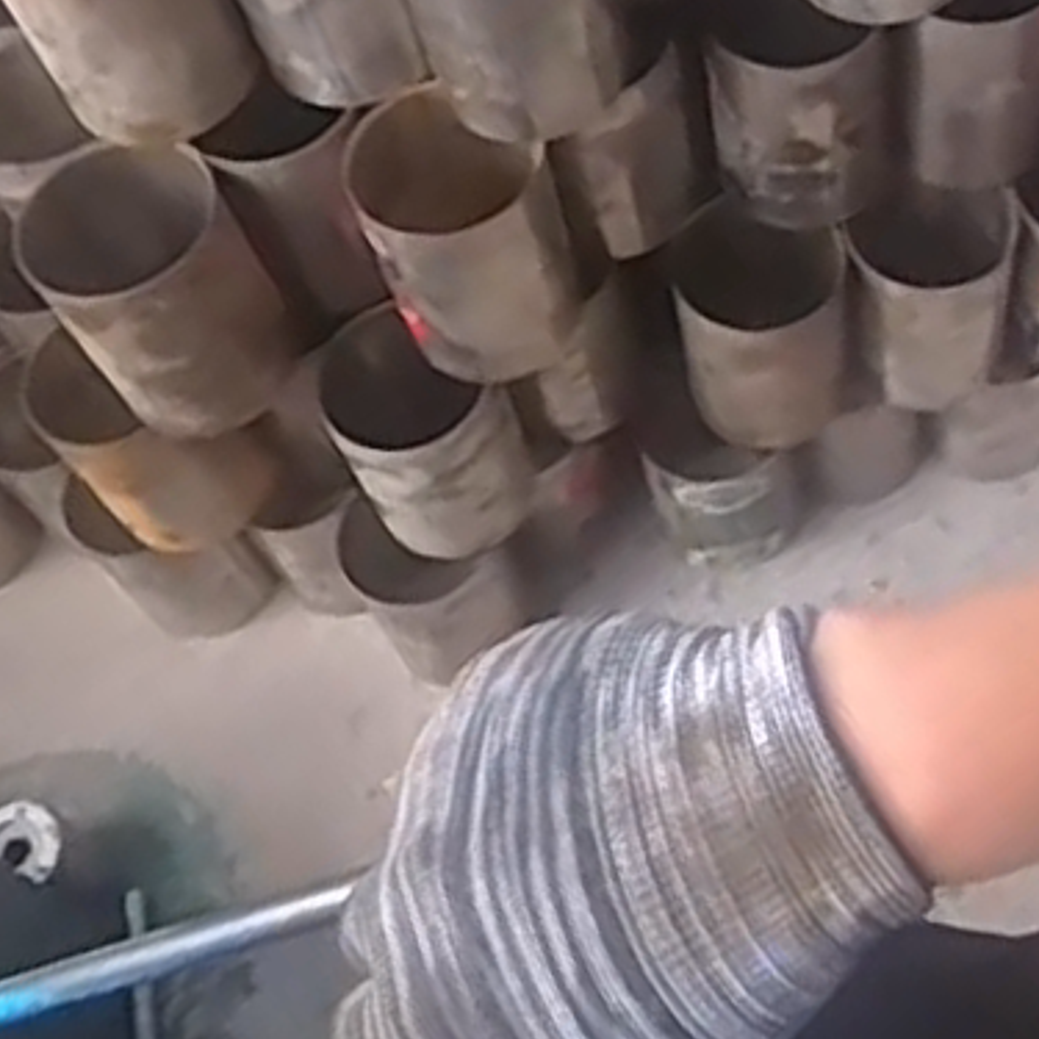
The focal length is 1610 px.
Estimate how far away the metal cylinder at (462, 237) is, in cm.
79.4
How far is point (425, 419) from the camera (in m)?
0.822
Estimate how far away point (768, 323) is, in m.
0.852
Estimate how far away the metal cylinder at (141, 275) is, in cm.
78.5
